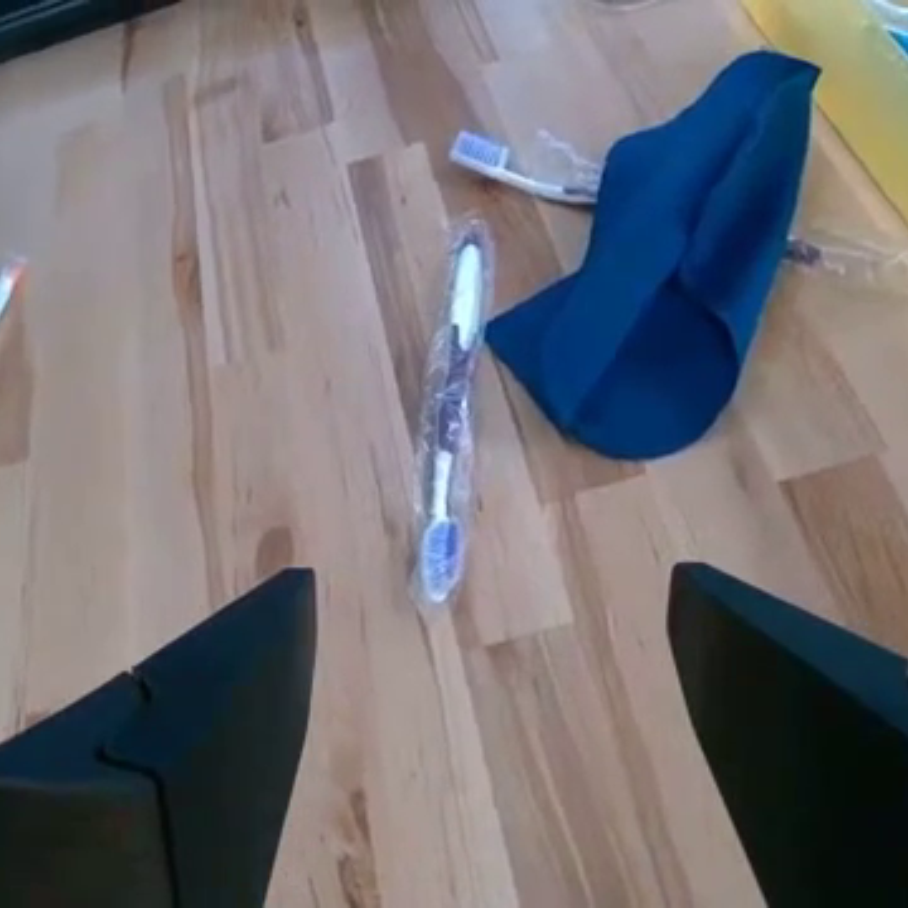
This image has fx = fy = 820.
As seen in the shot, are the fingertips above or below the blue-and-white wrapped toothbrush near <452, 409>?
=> below
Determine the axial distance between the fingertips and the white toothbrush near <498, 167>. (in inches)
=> 13.4 inches
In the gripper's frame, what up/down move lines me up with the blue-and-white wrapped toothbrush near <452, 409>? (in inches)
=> down by 1.9 inches
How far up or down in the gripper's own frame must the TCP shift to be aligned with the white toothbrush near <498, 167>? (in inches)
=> up by 1.8 inches
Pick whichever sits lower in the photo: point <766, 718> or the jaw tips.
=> point <766, 718>
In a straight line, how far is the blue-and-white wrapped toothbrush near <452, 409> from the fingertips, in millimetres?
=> 241 millimetres
